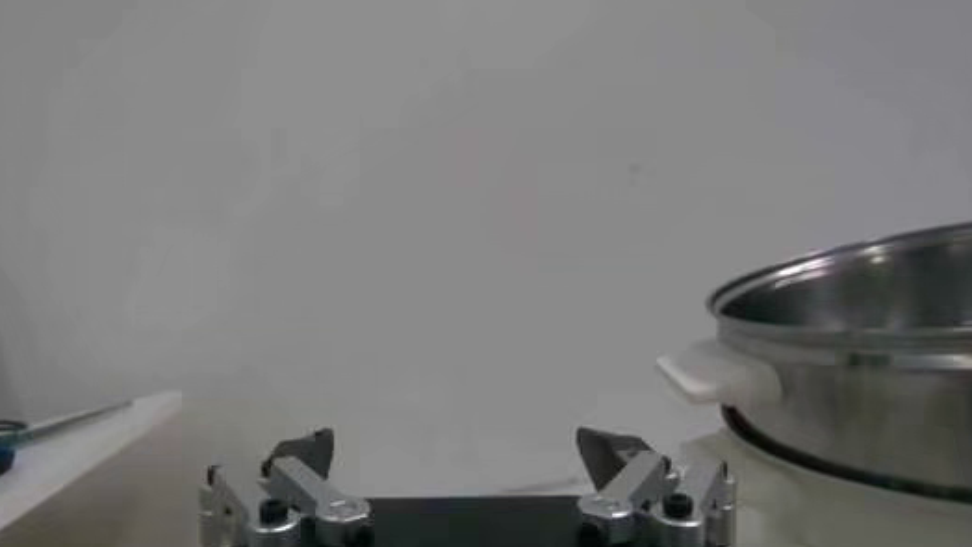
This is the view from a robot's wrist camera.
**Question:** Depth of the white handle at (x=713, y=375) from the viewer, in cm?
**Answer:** 32.2 cm.

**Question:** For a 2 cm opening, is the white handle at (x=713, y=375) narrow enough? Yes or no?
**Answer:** No.

